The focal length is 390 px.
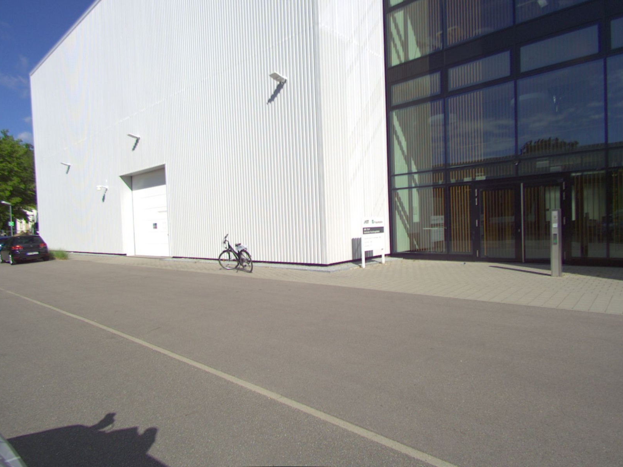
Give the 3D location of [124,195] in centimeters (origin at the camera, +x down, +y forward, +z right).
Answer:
(-207, 2114, -1046)

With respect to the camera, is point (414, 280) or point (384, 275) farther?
point (384, 275)

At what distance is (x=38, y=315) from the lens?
7.07m

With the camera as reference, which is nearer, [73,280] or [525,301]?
[525,301]

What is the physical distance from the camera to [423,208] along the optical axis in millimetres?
16959

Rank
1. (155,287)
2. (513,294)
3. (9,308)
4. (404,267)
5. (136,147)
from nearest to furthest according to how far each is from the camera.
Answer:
(513,294) → (9,308) → (155,287) → (404,267) → (136,147)

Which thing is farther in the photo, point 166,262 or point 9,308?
point 166,262

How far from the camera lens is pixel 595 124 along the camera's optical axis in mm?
10702

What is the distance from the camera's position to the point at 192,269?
1342cm

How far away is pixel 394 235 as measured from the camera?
49.0 feet

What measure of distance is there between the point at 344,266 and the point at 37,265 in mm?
16238

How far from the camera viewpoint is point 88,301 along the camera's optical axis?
27.2 ft

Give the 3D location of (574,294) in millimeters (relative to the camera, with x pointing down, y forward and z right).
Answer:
(1030, 7056, 4577)

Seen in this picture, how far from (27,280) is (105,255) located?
30.7ft

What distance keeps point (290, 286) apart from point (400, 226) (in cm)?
761

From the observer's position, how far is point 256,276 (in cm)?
1061

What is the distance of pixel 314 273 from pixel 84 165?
20499mm

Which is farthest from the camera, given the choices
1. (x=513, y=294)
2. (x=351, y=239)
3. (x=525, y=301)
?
(x=351, y=239)

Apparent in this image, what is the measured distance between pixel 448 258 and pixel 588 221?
3.91 metres

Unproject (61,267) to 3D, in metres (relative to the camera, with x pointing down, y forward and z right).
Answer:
(1.50, 16.92, -11.31)

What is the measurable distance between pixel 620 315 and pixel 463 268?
511 cm

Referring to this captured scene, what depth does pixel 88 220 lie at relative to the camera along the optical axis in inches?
948

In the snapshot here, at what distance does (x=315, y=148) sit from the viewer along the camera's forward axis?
11867 millimetres
